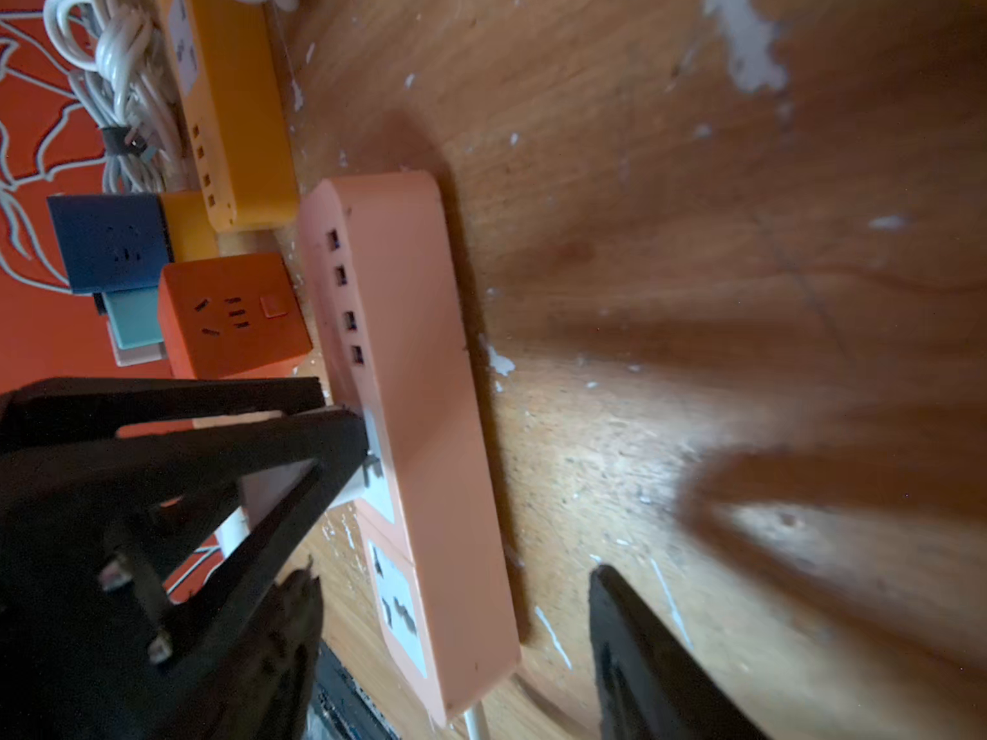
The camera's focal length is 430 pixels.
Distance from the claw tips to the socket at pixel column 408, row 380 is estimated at 0.054 m.
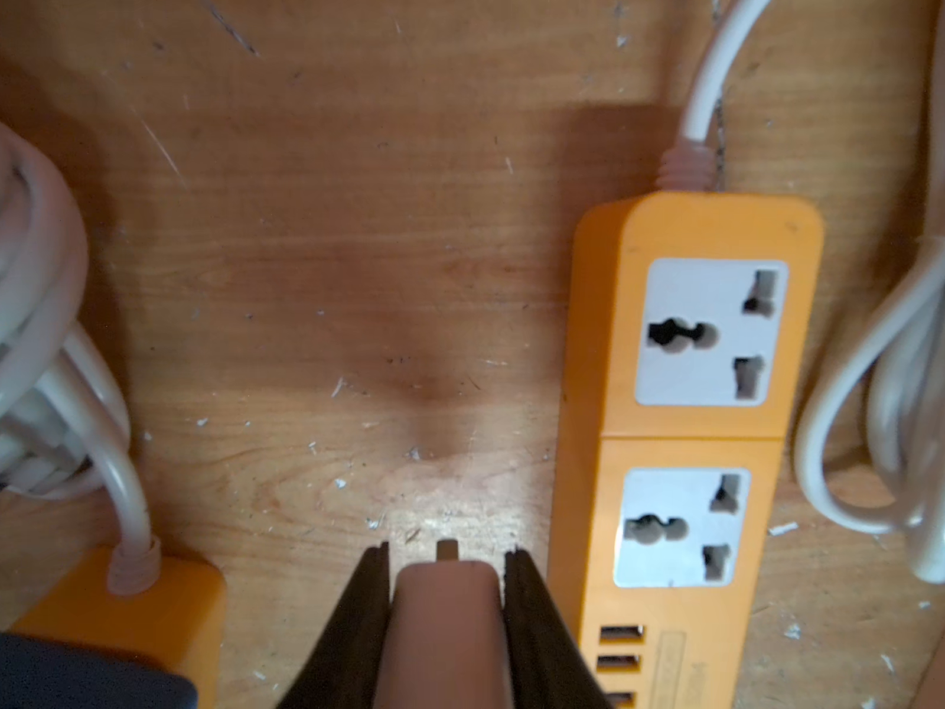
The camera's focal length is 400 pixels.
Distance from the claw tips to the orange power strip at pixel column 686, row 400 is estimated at 0.072 m.
